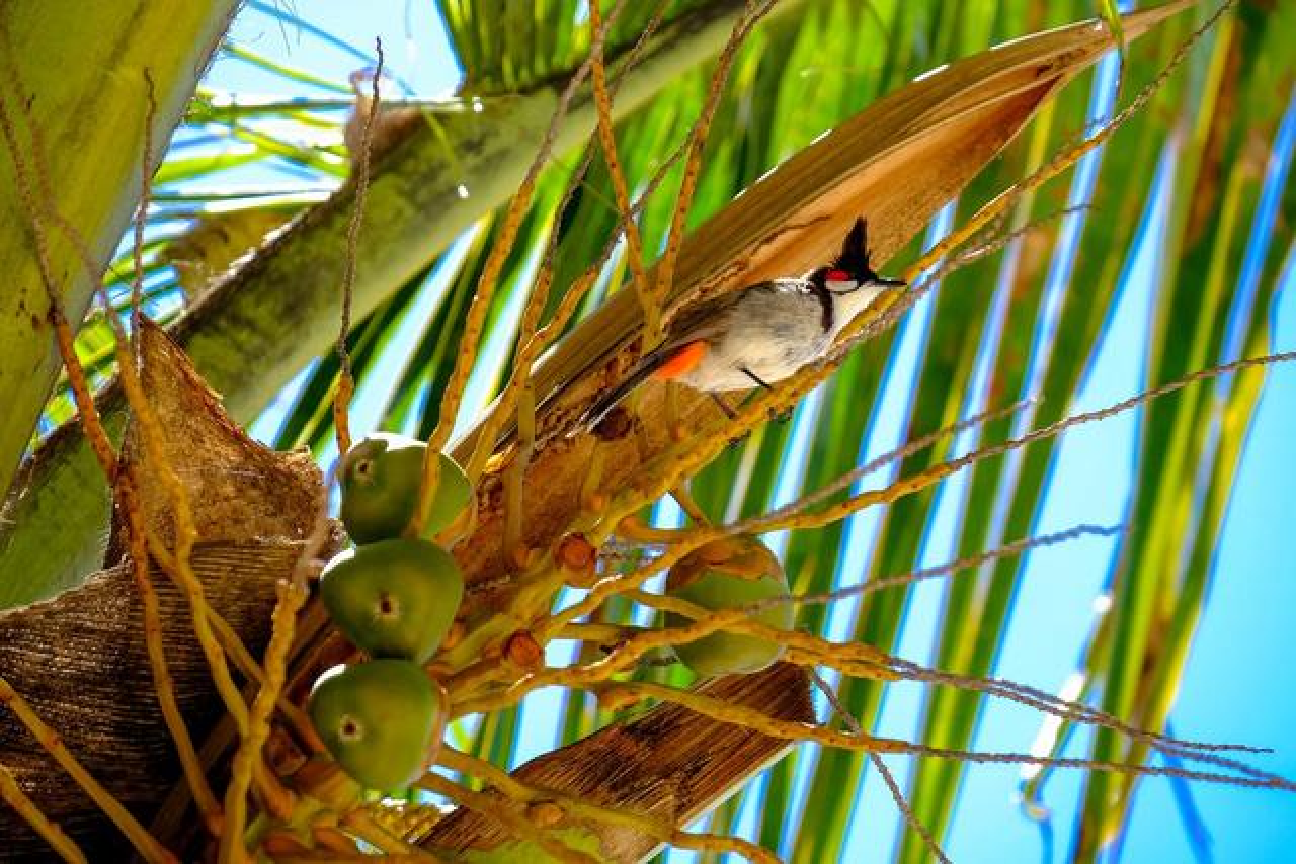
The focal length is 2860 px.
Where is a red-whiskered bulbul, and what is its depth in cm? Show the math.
Pixel: (756, 328)
Endpoints: (582, 417), (898, 280)
Size in the image = √((898 - 582)² + (417 - 280)²) = 344 px
Actual size ≈ 18.3 cm
Distance from the camera = focal length × actual size / size in the image = 2860 × 18.3 / 344 = 152.1 cm
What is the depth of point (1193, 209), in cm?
155.9
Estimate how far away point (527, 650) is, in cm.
108.1
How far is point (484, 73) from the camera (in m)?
1.634
